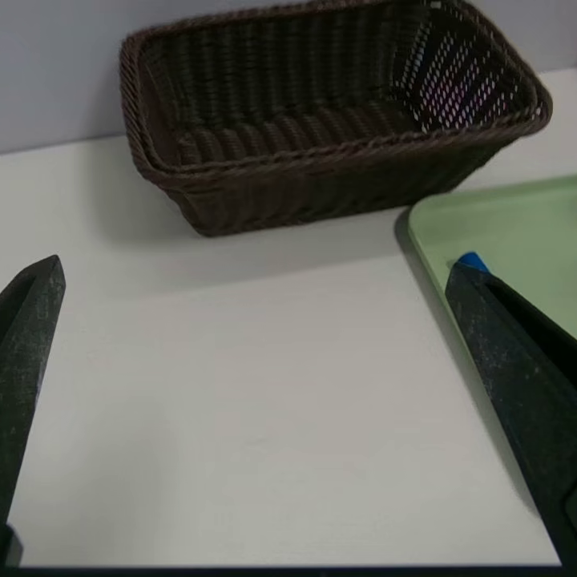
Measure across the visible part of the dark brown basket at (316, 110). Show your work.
Physical size ~ 29.4 cm
Edge pixels: (128, 139), (535, 76)
Apparent size = sqrt((535 - 128)**2 + (139 - 76)**2) = 412 px
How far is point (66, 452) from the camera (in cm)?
33.7
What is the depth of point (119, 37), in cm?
45.0
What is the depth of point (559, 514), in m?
0.083
